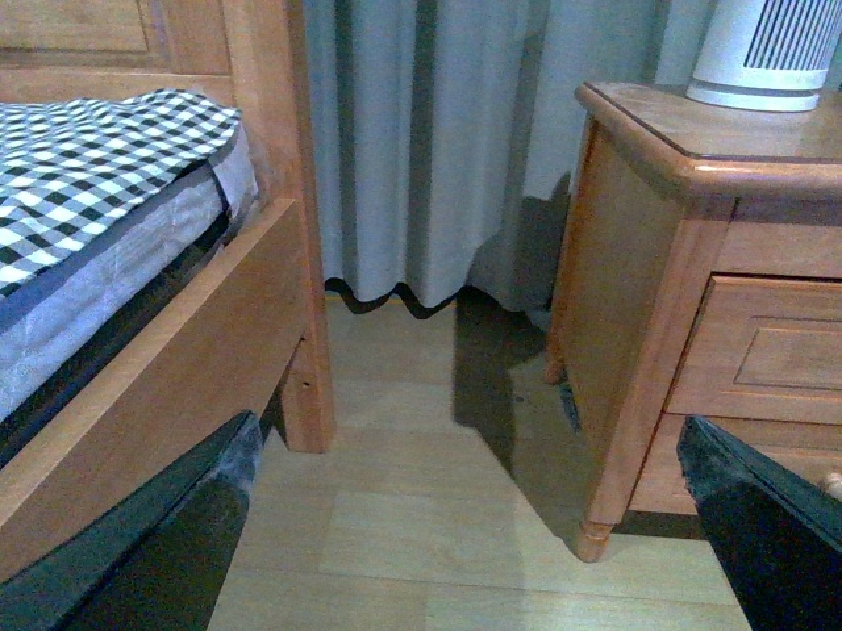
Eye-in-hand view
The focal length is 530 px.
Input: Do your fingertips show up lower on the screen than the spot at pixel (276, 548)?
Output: No.
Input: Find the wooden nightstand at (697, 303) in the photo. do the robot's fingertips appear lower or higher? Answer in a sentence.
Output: In the photo, the robot's fingertips appear lower than the wooden nightstand at (697, 303).
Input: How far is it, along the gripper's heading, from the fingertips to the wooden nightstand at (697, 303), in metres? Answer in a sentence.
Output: Projected onto the approach axis, the distance from the fingertips to the wooden nightstand at (697, 303) comes to 0.300 m.
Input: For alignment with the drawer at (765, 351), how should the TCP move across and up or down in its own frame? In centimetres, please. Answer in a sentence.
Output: To line the gripper up with the drawer at (765, 351) in its own frame, it should move 28.2 cm to the right and 17.1 cm down.
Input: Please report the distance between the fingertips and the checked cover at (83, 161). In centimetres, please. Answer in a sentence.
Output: The checked cover at (83, 161) lies roughly 34.3 cm from the fingertips.
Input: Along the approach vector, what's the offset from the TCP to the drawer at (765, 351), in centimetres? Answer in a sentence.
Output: The gripper's remaining advance to be level with the drawer at (765, 351) is 28.9 cm.
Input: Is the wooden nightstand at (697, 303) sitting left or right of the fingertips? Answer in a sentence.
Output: For alignment with the wooden nightstand at (697, 303), the direction of travel is right.
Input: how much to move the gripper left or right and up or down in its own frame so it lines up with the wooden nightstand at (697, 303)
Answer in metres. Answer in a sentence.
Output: Aligning the claw with the wooden nightstand at (697, 303) in the tool frame takes 0.218 m to the right and 0.130 m down.
